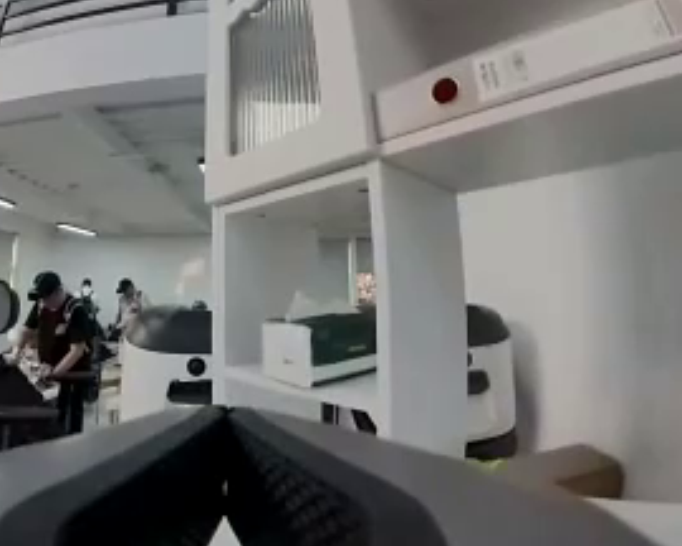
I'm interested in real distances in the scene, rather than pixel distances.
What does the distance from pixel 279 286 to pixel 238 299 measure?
92 mm

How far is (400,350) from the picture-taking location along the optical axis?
1.297 feet

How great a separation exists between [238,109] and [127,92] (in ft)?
6.60

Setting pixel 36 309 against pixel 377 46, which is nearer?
pixel 377 46

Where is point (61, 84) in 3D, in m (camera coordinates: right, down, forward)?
(-1.680, -1.168, 1.747)

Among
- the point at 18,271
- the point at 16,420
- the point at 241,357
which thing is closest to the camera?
the point at 241,357

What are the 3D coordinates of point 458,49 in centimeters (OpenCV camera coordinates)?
(20.5, -34.7, 56.3)

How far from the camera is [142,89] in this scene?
1.94 m

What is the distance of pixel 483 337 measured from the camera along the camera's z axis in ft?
4.00

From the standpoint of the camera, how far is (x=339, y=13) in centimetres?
39.6

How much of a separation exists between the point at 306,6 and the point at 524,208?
107.9cm

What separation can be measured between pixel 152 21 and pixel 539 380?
2607 mm

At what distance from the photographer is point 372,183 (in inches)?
15.58

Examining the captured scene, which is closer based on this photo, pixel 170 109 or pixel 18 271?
pixel 170 109

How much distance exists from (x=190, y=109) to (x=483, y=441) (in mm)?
2830

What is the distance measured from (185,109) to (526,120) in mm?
2937

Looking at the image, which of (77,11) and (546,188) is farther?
(77,11)

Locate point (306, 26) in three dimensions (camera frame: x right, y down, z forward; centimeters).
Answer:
(-2.9, -31.6, 43.4)

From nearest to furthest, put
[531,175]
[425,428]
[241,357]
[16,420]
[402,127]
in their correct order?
[402,127] → [425,428] → [531,175] → [241,357] → [16,420]

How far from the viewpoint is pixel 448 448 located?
0.49m

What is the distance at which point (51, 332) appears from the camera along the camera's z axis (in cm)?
213.1

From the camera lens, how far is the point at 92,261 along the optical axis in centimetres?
494.2

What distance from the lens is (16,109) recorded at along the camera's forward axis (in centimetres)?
186.2
